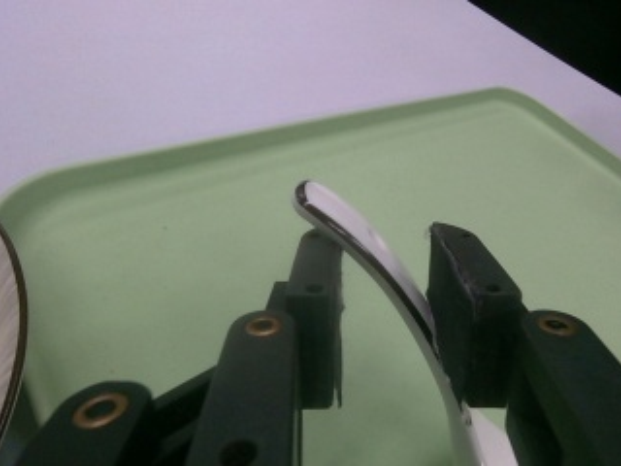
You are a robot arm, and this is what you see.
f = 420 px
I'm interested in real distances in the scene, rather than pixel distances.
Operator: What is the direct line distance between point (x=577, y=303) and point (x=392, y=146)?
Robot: ~134 mm.
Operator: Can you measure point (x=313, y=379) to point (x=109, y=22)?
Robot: ~284 mm.
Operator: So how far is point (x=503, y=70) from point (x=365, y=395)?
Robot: ~387 mm.
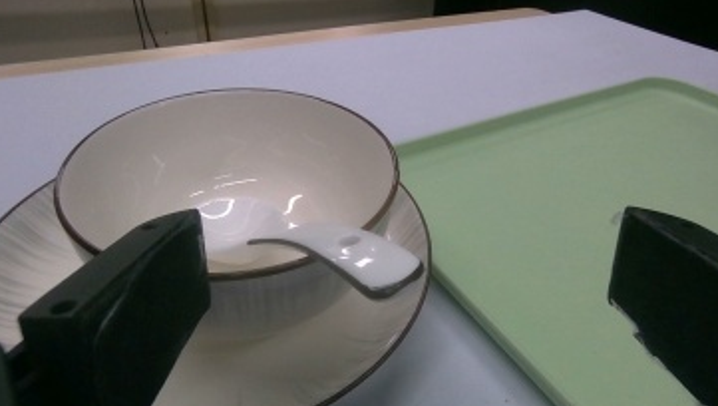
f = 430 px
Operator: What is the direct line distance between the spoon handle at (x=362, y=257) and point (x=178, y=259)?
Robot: ~45 mm.
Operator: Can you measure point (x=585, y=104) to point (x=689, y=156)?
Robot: ~91 mm.
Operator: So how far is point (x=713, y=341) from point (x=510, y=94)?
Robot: ~359 mm.
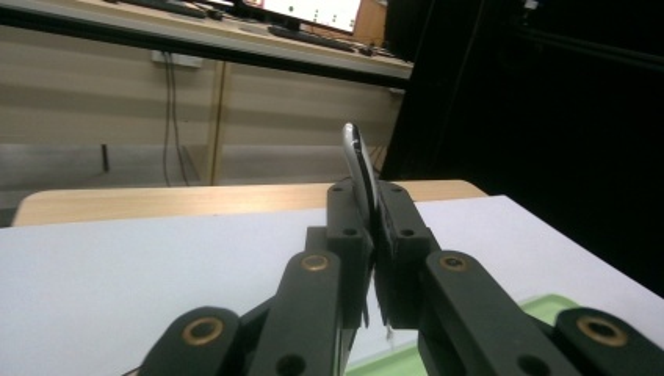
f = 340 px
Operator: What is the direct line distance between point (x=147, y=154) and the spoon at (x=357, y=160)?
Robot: ~1782 mm.
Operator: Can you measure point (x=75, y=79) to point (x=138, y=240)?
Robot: ~1092 mm.
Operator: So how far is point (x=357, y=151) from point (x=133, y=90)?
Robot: ~1376 mm.
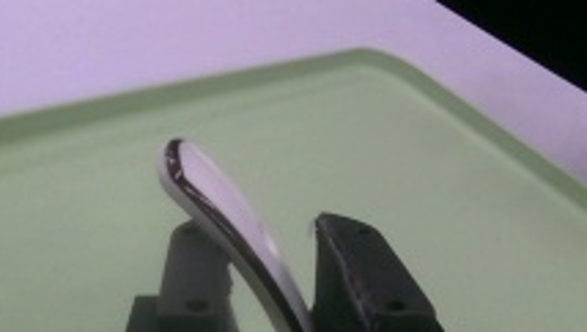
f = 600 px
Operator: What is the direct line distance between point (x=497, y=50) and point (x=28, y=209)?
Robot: ~458 mm.
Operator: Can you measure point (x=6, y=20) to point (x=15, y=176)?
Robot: ~115 mm.
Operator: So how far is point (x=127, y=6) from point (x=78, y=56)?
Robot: ~72 mm.
